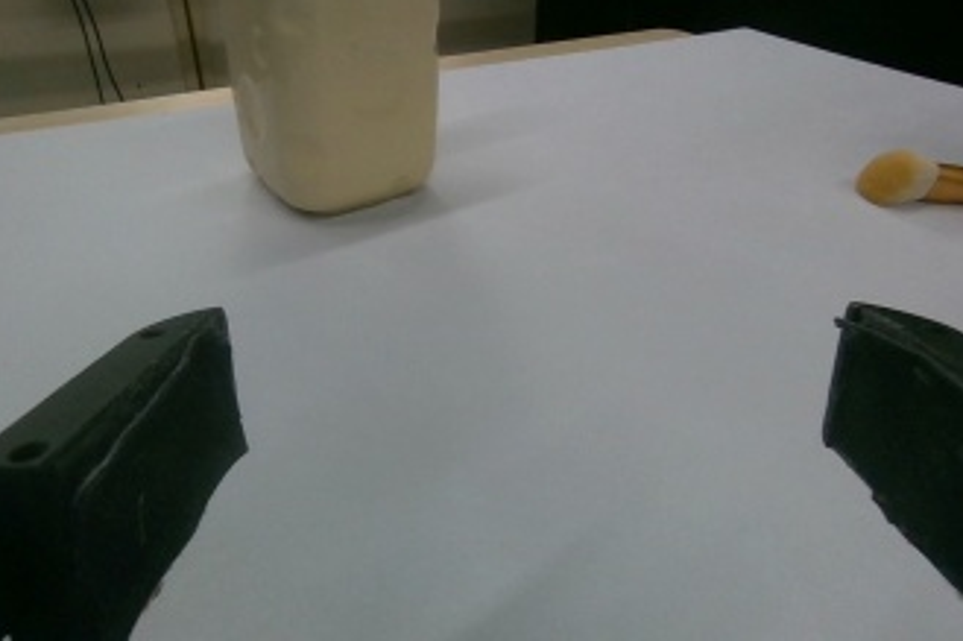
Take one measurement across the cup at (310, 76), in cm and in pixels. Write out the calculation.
Physical size ≈ 9.5 cm
Opposite edges: (232, 76), (437, 76)
Apparent size = 437 - 232 = 205 px
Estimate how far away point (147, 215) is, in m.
0.301
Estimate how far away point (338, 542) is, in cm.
16.8
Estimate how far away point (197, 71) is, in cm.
143.0
